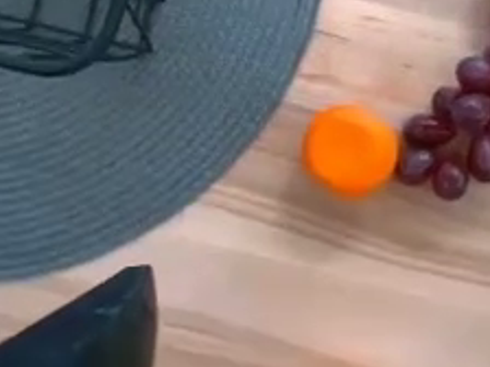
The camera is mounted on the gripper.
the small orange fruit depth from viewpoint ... 13 inches
